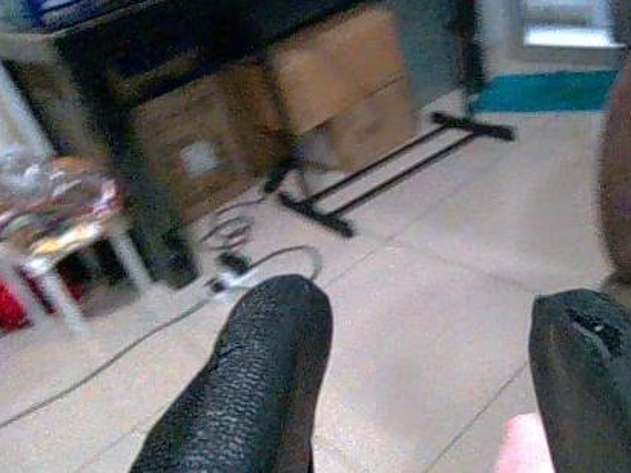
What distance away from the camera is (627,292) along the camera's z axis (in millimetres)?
729

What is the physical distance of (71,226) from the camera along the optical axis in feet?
4.980

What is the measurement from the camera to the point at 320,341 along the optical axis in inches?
3.40

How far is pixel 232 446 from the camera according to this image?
6.2 centimetres

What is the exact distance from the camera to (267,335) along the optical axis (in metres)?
0.073

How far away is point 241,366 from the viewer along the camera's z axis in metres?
0.070

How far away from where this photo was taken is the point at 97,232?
5.005ft

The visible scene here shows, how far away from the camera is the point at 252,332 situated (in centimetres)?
7.3

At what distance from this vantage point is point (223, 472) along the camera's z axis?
0.196ft
